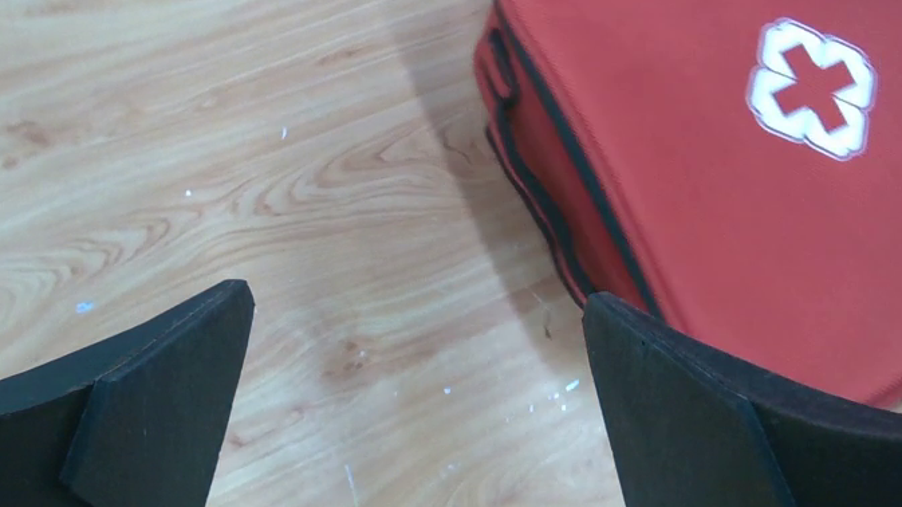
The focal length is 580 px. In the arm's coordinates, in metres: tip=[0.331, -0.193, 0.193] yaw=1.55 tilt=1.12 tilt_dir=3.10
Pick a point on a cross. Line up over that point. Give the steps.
Cross: at (819, 82)
Where the gripper would land: (402, 339)
Offset right in the image ≈ 0.183 m
Offset up in the image ≈ 0.112 m
Image right, in the arm's axes = (cos(yaw), sin(yaw)) = (cos(1.55), sin(1.55)) = (0.021, 1.000)
Image up, in the arm's axes = (-sin(yaw), cos(yaw)) = (-1.000, 0.021)
Move = offset right × image right + offset up × image up = 0.183 × (0.021, 1.000) + 0.112 × (-1.000, 0.021) = (-0.108, 0.185) m
Goal = tip + move = (0.331, -0.193) + (-0.108, 0.185) = (0.223, -0.008) m
Distance to move = √((-0.108)² + 0.185²) = 0.214 m
Lined up to begin with (within 0.02 m)? 0.214 ≥ 0.02, so no
